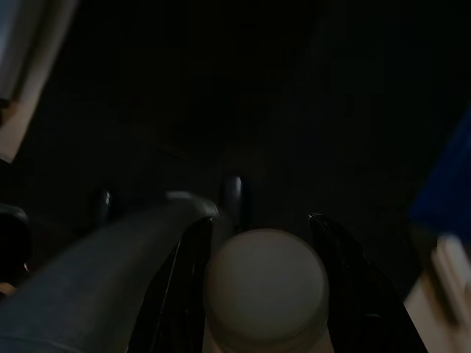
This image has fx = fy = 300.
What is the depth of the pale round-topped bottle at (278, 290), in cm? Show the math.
Real span ≈ 3.4 cm
Edges: (204, 290), (328, 290)
Apparent span = 328 − 204 = 124 px
Distance from the camera = focal length × real span ÷ apparent span = 300 × 3.4 ÷ 124 = 8.2 cm
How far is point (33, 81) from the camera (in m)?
0.69
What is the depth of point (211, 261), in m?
0.09
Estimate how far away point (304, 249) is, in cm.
8.8
